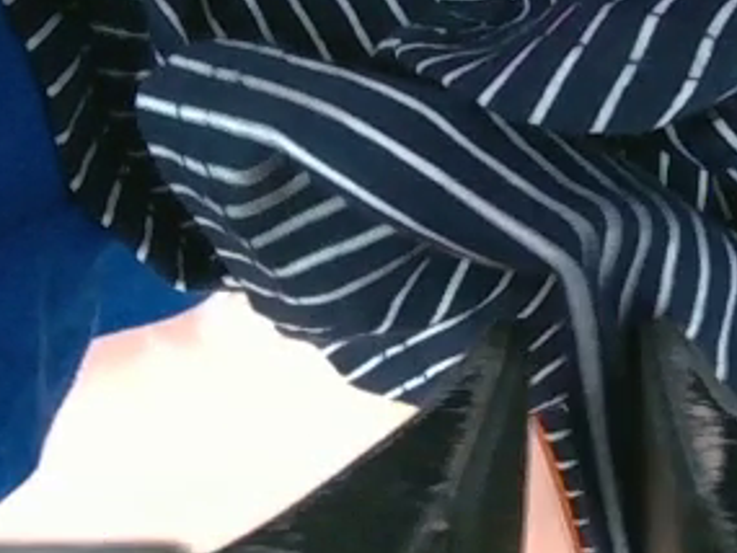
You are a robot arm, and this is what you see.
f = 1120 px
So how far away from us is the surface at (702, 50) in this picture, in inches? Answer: about 4.3 in
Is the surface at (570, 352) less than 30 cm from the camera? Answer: yes
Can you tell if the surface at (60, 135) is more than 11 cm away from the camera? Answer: yes
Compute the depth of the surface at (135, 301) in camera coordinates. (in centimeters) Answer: about 18.2 cm
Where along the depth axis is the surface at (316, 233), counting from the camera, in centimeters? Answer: about 15.1 cm
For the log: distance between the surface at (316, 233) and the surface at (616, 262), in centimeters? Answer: about 4.1 cm
